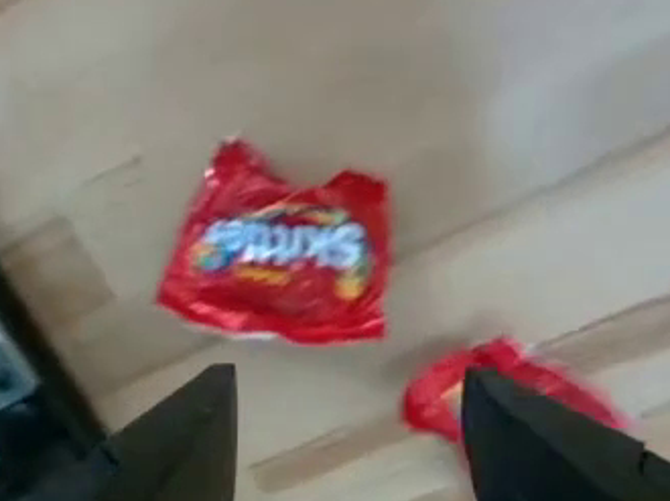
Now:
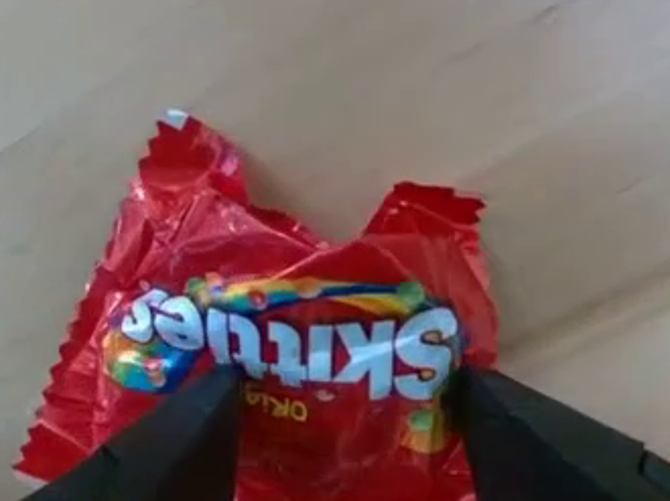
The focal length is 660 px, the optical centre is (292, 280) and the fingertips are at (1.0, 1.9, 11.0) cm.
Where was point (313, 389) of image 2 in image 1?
[291, 262]
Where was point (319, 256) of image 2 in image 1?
[300, 197]
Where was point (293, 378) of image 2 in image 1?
[283, 256]
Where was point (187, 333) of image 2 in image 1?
[235, 238]
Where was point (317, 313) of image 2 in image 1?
[295, 222]
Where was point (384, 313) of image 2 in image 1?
[327, 222]
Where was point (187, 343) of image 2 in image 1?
[235, 244]
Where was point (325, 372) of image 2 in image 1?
[298, 253]
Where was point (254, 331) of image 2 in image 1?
[266, 233]
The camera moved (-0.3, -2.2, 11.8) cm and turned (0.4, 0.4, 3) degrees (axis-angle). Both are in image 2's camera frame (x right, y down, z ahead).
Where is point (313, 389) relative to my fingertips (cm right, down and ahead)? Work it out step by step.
Match in image 1: (291, 262)
Lens distortion: small
With the camera's turn undone = (291, 262) rotated by (-0.4, -0.4, -3) degrees = (286, 267)
Shift in y = 267 - 389 = -122 px
Pixels from centre = 267 - 280 = -13 px
Depth = (focal length × move down - pixels from centre × move ahead) / shift = (660 × (-2.2) - (-13) × 11.8) / (-122) = (-1452 - (-153.4)) / (-122) = -1298.6 / (-122) = 10.6 cm
Right of the camera = (x - centre x) × depth / focal length = (313 - 292) × 10.6 / 660 = 0.3 cm
Down from the camera = (y - centre y) × depth / focal length = (389 - 280) × 10.6 / 660 = 1.8 cm
From the fingertips = (right, down, depth) - fingertips = (0.3, 1.8, 10.6) - (1.0, 1.9, 11.0) = (-0.7, -0.1, -0.4) cm
Between the fingers? yes
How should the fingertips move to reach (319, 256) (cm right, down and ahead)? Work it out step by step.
Match in image 1: (300, 197)
Lens distortion: small
With the camera's turn undone = (300, 197) rotated by (-0.4, -0.4, -3) degrees = (291, 201)
Shift in y = 201 - 256 = -55 px
Pixels from centre = 201 - 280 = -79 px
Depth = (focal length × move down - pixels from centre × move ahead) / shift = (660 × (-2.2) - (-79) × 11.8) / (-55) = (-1452 - (-932.2)) / (-55) = -519.8 / (-55) = 9.5 cm
Right of the camera = (x - centre x) × depth / focal length = (319 - 292) × 9.5 / 660 = 0.4 cm
Down from the camera = (y - centre y) × depth / focal length = (256 - 280) × 9.5 / 660 = -0.3 cm
From the fingertips = (right, down, depth) - fingertips = (0.4, -0.3, 9.5) - (1.0, 1.9, 11.0) = (-0.6, -2.2, -1.5) cm
Between the fingers? no
